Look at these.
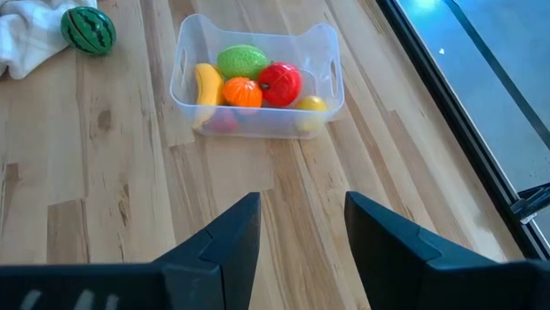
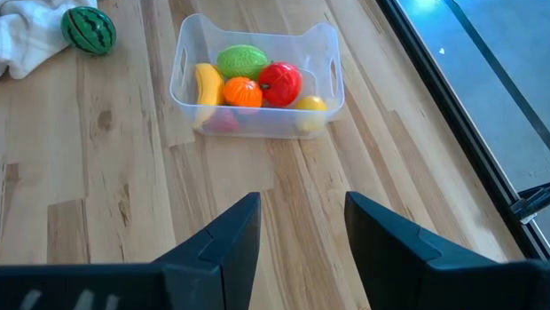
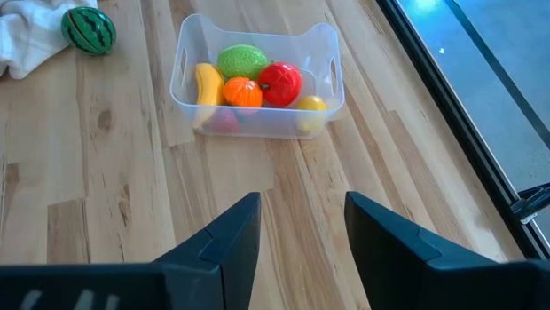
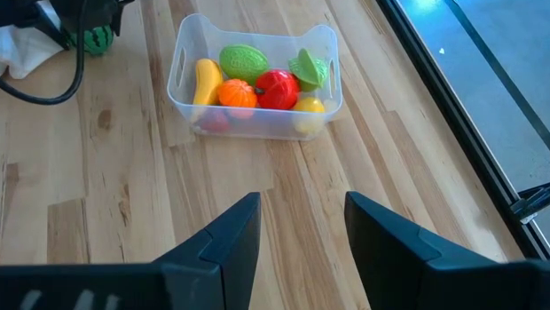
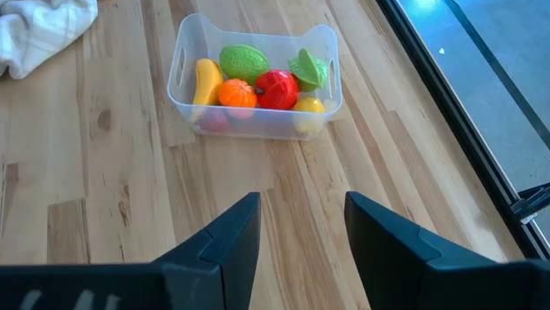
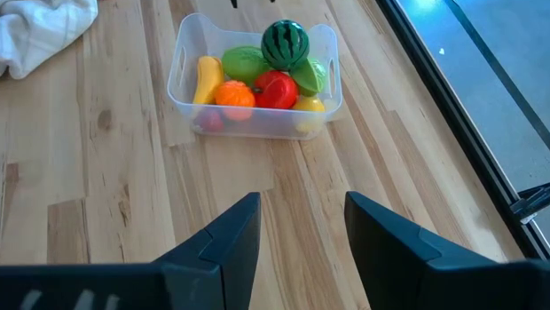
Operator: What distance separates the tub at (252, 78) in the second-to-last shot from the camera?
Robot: 39.2 centimeters.
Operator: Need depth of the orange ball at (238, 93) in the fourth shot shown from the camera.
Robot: 36.9 centimeters.
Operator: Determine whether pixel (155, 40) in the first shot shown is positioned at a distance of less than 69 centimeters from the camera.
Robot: Yep.
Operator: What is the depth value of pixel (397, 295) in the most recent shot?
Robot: 6.7 centimeters.
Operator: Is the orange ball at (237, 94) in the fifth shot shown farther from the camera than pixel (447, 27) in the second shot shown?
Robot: Nope.
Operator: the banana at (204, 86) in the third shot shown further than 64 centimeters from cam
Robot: Nope.
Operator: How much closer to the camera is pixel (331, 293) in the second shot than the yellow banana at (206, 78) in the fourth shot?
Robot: 6.3 centimeters.
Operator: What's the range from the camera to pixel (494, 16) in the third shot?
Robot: 186.5 centimeters.
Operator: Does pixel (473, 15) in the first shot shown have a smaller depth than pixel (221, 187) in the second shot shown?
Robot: Nope.
